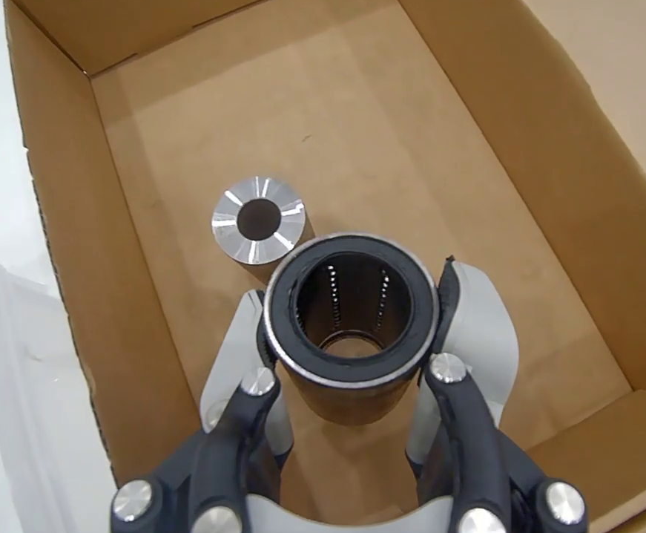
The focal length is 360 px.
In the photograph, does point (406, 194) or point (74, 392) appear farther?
point (406, 194)

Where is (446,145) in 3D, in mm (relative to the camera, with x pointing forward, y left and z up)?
(195, -68, 69)

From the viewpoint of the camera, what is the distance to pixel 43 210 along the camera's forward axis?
0.474 ft

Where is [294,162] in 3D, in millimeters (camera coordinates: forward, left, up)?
(205, 16, 58)

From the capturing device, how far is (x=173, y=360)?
181mm

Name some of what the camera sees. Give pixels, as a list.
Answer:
- bearing (351, 318)

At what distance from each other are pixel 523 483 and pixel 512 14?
178 millimetres

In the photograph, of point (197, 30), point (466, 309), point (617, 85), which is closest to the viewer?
point (466, 309)

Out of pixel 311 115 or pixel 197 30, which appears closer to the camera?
pixel 311 115

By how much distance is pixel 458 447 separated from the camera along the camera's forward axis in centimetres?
6.7

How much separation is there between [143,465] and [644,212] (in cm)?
20.6

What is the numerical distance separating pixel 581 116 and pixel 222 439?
167 millimetres

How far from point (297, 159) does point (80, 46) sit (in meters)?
0.146

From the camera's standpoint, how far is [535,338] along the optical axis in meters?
0.162

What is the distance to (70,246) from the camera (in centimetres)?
15.0

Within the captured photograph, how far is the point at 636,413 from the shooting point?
0.420ft

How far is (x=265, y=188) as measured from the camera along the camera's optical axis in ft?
0.487

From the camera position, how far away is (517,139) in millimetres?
169
